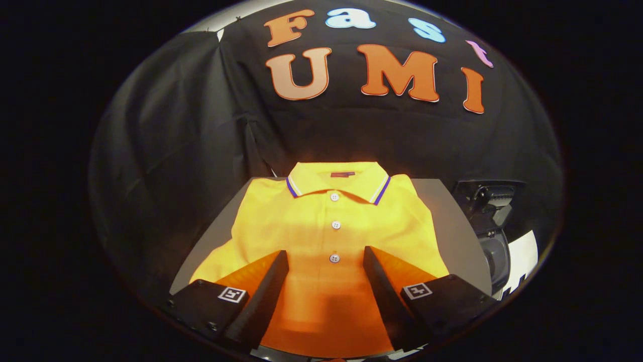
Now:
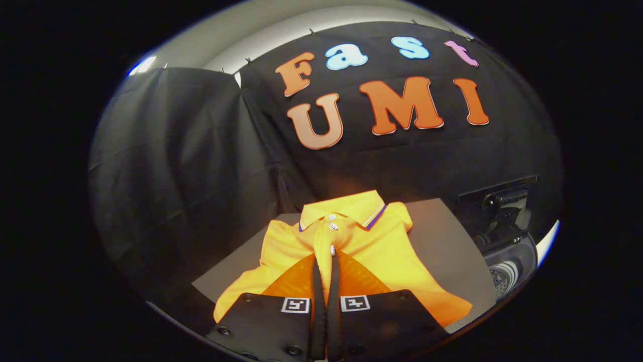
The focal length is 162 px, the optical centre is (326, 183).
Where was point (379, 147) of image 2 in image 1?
[365, 107]
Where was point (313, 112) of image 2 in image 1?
[297, 63]
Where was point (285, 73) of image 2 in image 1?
[274, 26]
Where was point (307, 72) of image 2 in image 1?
[301, 26]
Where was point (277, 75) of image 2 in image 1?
[265, 28]
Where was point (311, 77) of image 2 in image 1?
[304, 31]
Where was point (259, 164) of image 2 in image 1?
[228, 115]
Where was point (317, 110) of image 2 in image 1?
[302, 61]
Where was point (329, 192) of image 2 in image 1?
[302, 146]
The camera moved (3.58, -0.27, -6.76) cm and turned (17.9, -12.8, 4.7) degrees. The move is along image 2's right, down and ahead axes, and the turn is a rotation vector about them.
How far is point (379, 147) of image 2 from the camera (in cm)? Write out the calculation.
Same point in image 1: (365, 107)
Lens distortion: too large to triangulate
Depth ≈ 76.1 cm
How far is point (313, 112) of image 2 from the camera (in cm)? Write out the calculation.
Same point in image 1: (297, 63)
Lens distortion: too large to triangulate
Depth ≈ 80.6 cm
